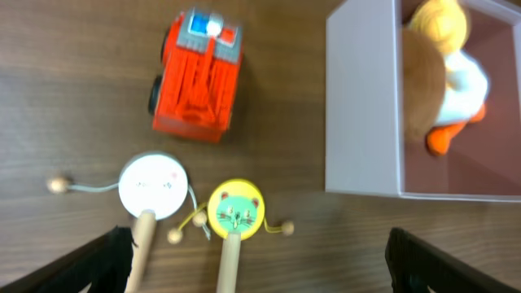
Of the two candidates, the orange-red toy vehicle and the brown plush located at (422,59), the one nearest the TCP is the orange-red toy vehicle.
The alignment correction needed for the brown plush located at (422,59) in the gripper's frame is 13.2 cm to the right and 4.2 cm up.
